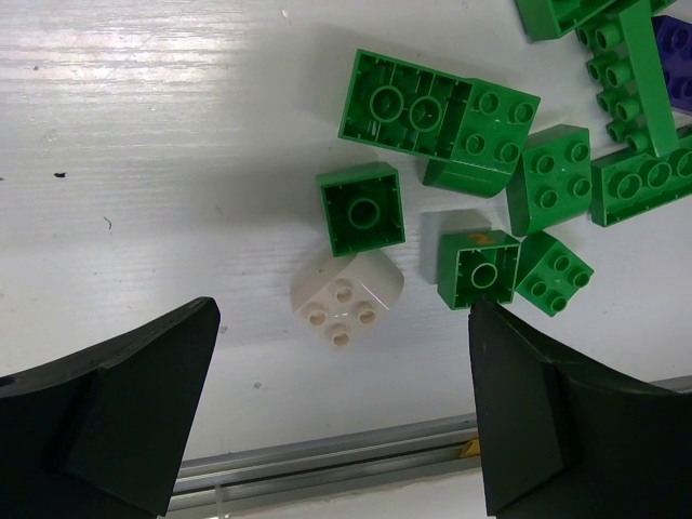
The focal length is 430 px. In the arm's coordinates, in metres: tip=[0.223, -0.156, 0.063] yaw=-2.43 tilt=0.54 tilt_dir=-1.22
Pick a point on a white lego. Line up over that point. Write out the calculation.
White lego: pixel (347, 294)
Spot straight below the gripper: (309, 256)
Offset right in the picture ≈ 0.014 m
Offset up in the picture ≈ -0.012 m
Picture right, in the arm's axes = (cos(yaw), sin(yaw)) = (cos(-2.43), sin(-2.43)) = (-0.757, -0.653)
Picture up, in the arm's axes = (-sin(yaw), cos(yaw)) = (0.653, -0.757)
Move = offset right · picture right + offset up · picture up = 0.014 · (-0.757, -0.653) + (-0.012) · (0.653, -0.757) = (-0.018, 0.000) m
Goal = tip + move = (0.223, -0.156) + (-0.018, 0.000) = (0.205, -0.156) m
Distance to move = √((-0.018)² + 0.000²) = 0.018 m
Lined up to begin with (within 0.02 m)? 0.018 < 0.02, so yes
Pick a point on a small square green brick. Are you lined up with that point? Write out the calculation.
Small square green brick: pixel (361, 197)
Spot straight below the gripper: (309, 256)
Offset right in the picture ≈ 0.018 m
Offset up in the picture ≈ 0.032 m
Picture right, in the arm's axes = (cos(yaw), sin(yaw)) = (cos(-2.43), sin(-2.43)) = (-0.757, -0.653)
Picture up, in the arm's axes = (-sin(yaw), cos(yaw)) = (0.653, -0.757)
Move = offset right · picture right + offset up · picture up = 0.018 · (-0.757, -0.653) + 0.032 · (0.653, -0.757) = (0.007, -0.036) m
Goal = tip + move = (0.223, -0.156) + (0.007, -0.036) = (0.230, -0.192) m
Distance to move = √(0.007² + (-0.036)²) = 0.037 m
Lined up (within 0.02 m)? 0.037 ≥ 0.02, so no
